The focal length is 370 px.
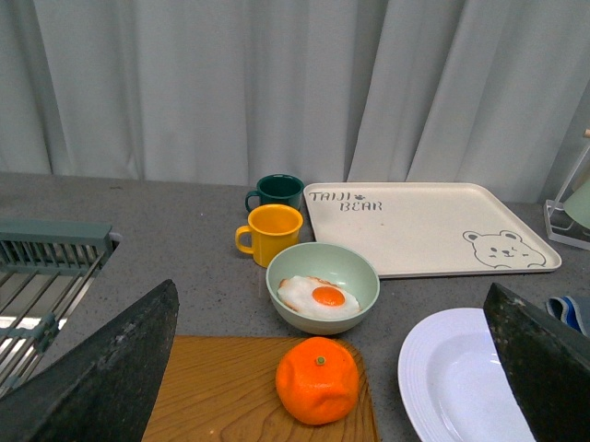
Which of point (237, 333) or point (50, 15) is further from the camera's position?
point (50, 15)

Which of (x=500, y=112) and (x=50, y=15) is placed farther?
(x=500, y=112)

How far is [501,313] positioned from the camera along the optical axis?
91mm

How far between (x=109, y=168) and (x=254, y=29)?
39.0cm

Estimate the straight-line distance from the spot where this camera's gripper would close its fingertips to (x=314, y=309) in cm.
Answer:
33.9

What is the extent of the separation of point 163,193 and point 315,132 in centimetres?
31.0

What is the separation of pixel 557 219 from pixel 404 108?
0.349 m

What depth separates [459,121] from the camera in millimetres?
657

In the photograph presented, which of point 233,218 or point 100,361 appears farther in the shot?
point 233,218

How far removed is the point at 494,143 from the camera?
2.243 feet

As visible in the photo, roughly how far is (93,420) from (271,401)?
0.316 meters

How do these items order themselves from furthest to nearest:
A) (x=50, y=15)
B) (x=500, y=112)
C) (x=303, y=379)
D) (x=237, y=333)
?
(x=500, y=112) > (x=50, y=15) > (x=237, y=333) > (x=303, y=379)

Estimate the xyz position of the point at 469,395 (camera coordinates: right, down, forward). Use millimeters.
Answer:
(181, 175, 378)

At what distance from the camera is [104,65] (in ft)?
2.026

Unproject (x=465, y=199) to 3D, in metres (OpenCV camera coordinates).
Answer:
(0.335, -0.053, 0.719)

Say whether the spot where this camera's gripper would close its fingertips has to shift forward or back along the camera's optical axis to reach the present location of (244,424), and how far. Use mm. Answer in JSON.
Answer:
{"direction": "forward", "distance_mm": 229}

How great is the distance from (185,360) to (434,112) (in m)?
0.558

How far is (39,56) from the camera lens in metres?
0.624

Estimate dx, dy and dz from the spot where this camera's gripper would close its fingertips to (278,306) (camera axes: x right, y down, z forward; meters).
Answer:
(-0.027, 0.068, 0.298)

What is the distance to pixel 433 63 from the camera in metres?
0.619

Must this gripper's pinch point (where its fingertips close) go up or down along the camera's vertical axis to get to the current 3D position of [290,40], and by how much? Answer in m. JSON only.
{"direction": "up", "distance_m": 0.317}

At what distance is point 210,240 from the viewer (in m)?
0.581

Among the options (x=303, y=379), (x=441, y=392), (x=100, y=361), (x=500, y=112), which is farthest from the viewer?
(x=500, y=112)

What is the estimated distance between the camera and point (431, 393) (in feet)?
1.179

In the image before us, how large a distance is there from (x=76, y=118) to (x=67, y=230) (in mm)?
221

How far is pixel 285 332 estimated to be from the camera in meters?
0.437

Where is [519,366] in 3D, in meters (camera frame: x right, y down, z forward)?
(0.052, 0.033, 0.085)
